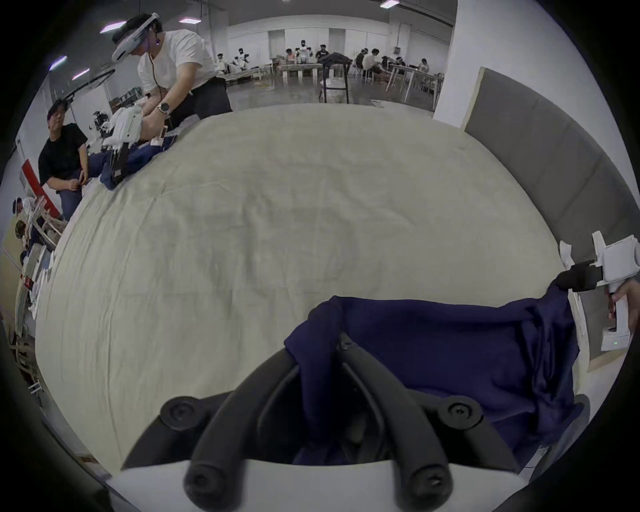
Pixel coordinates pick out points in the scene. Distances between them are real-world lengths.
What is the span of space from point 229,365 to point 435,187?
1.412 feet

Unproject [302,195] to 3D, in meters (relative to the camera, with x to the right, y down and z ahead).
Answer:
(-0.027, -0.093, 0.280)

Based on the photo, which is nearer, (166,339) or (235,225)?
(166,339)

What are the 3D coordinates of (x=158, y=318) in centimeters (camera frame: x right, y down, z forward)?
(-20.3, 7.8, 17.4)

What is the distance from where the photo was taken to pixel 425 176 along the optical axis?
1.080 feet

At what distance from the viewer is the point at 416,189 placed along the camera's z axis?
0.304 m

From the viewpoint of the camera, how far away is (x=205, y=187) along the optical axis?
0.296m

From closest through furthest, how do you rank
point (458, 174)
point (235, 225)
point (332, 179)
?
point (235, 225)
point (332, 179)
point (458, 174)

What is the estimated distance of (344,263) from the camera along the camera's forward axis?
222mm

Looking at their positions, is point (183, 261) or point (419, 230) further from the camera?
point (419, 230)

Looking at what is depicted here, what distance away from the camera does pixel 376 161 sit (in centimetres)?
34.4

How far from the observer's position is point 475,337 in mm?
150

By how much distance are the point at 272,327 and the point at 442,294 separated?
0.204 metres

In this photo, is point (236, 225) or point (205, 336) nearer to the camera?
point (205, 336)

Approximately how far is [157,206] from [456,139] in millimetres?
946

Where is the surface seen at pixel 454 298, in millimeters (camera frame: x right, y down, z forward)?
(172, 53, 200)

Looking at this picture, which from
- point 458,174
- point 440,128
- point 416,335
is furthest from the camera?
point 440,128

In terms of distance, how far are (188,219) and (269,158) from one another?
196 millimetres

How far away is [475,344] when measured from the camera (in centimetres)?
14.6

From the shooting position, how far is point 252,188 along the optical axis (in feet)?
0.950

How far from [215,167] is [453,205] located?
0.476 m

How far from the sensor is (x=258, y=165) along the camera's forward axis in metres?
0.326

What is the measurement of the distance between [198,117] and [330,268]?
1.087 m
